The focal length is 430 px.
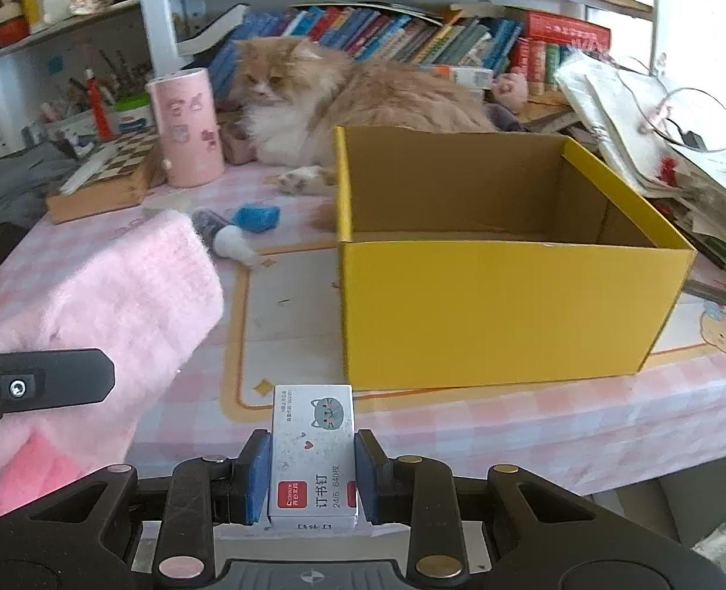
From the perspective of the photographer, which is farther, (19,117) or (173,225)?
(19,117)

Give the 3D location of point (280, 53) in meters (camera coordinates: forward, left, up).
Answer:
(0.550, 0.106, 0.347)

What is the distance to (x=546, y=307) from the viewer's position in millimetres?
252

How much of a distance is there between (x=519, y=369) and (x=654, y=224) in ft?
0.50

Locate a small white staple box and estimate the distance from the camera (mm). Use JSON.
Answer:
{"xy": [314, 455], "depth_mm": 130}

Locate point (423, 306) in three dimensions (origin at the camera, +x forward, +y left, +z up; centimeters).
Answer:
(24.7, -3.4, -0.6)

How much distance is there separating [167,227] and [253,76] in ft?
1.73

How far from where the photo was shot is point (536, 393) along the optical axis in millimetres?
291

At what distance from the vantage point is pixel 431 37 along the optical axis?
709 mm

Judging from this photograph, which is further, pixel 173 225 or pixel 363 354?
pixel 363 354

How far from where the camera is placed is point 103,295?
0.12 meters

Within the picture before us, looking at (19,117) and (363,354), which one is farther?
(19,117)

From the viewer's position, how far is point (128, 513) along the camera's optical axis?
0.07 metres

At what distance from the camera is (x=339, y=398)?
0.15 meters

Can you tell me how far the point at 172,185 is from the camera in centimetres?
57.5

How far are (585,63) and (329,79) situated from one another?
43.9 cm

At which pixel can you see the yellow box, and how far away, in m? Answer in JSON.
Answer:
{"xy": [494, 309], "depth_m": 0.251}

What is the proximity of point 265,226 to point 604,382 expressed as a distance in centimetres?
35.7

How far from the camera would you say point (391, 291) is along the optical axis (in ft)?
0.78
